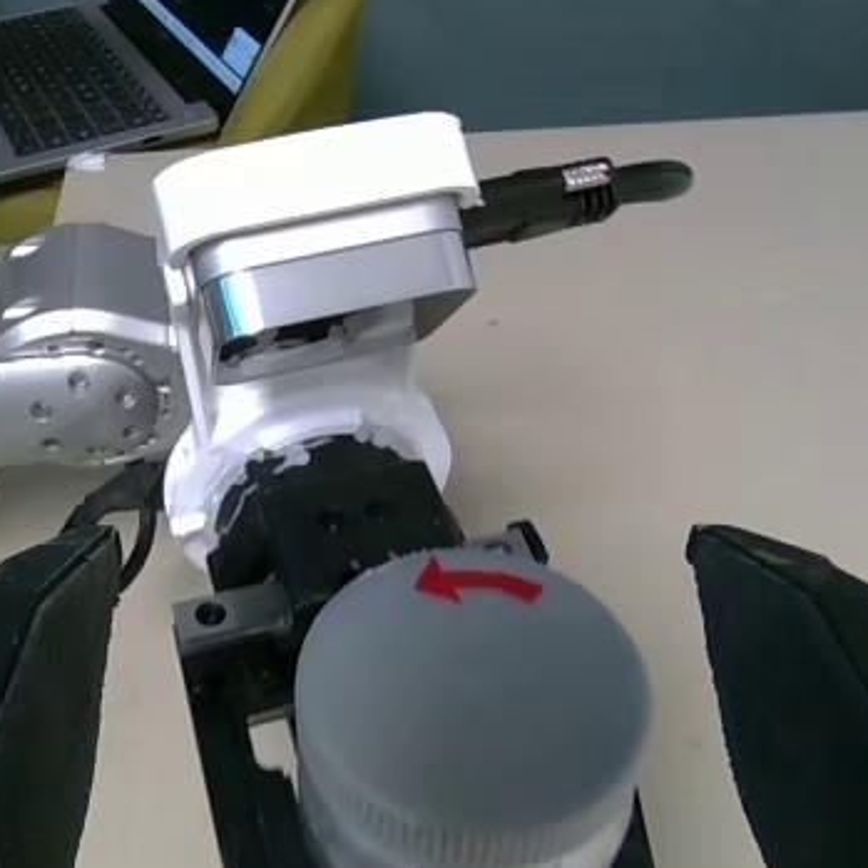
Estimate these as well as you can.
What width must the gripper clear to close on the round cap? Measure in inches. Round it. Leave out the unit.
2
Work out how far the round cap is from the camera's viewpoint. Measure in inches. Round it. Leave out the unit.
5
